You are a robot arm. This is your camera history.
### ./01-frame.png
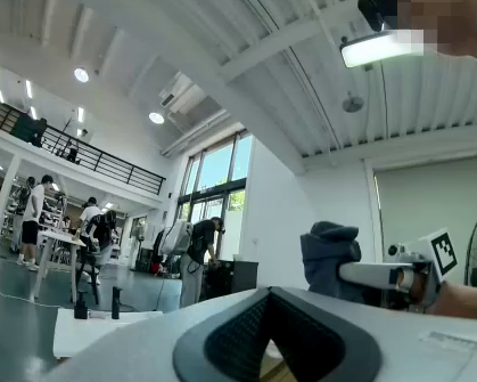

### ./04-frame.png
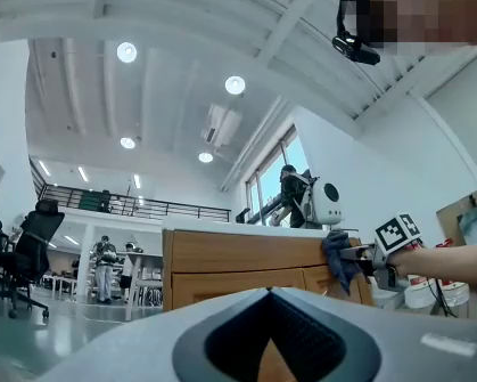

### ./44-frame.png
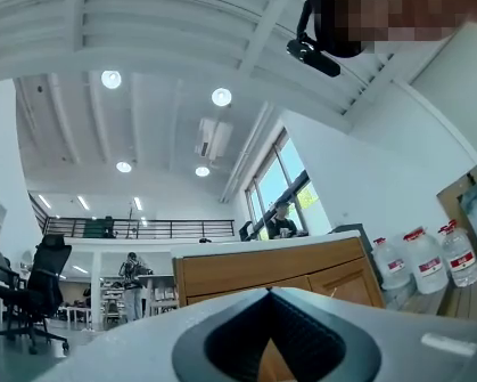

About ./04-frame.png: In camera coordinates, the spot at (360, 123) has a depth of 239 centimeters.
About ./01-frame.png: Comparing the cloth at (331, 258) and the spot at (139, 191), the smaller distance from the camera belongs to the cloth at (331, 258).
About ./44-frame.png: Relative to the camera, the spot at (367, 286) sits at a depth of 39 centimeters.
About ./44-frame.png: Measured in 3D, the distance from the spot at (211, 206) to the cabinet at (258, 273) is 740 centimeters.
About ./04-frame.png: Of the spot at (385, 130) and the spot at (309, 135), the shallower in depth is the spot at (385, 130).
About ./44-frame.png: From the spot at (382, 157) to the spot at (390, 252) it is 148 centimeters.
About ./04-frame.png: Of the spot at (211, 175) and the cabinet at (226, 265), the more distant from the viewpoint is the spot at (211, 175).
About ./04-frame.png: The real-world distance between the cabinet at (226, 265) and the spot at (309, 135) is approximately 408 centimeters.
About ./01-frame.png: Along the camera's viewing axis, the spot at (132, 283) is 331 centimeters out.
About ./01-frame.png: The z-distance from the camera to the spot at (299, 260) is 235 centimeters.
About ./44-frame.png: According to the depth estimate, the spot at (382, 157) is 198 centimeters from the camera.
